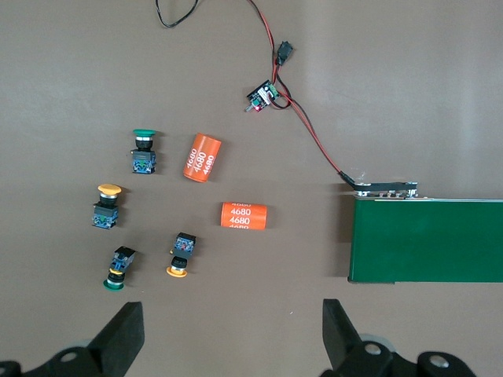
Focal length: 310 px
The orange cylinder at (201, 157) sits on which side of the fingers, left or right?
left
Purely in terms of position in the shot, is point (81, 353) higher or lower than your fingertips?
lower
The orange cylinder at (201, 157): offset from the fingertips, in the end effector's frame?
8.1 cm left; 9.0 cm up; 37.3 cm forward
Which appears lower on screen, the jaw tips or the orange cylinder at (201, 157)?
the jaw tips
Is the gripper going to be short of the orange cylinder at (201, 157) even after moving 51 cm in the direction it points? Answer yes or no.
no
